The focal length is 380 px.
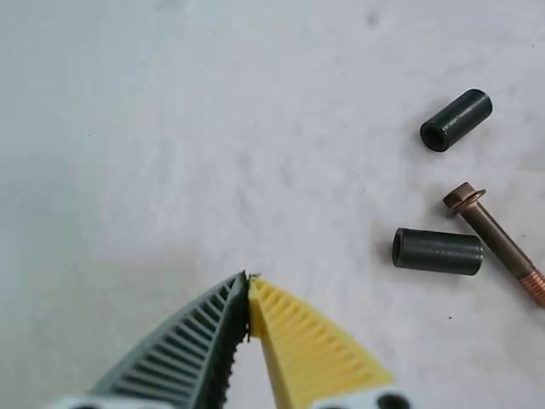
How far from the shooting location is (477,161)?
7.49 inches

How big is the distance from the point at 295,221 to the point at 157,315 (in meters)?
0.075

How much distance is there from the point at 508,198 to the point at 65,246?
0.213 meters

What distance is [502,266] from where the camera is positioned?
172 millimetres

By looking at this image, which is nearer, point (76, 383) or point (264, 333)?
point (264, 333)

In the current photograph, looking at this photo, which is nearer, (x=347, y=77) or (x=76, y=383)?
(x=76, y=383)

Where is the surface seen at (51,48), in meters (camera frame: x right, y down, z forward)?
(-0.137, -0.098, 0.236)

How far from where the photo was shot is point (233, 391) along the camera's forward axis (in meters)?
0.158

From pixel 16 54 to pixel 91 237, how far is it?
0.452 ft

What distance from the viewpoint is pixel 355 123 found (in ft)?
0.668

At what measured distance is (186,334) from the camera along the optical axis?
96 mm

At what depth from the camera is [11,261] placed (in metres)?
0.185

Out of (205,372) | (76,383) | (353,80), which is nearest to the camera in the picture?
(205,372)

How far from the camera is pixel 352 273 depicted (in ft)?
0.569

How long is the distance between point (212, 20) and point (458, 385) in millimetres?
234

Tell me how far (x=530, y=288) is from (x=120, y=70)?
239mm

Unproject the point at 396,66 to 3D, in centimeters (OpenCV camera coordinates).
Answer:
(6.9, -7.9, 21.7)

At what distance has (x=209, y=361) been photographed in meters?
0.089

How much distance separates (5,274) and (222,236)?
10.4 cm

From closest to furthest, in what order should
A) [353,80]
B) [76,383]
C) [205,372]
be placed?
[205,372] → [76,383] → [353,80]

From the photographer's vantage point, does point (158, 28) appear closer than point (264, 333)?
No

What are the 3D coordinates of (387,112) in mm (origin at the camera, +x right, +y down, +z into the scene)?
(60, -50, 205)

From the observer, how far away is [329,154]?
0.197m
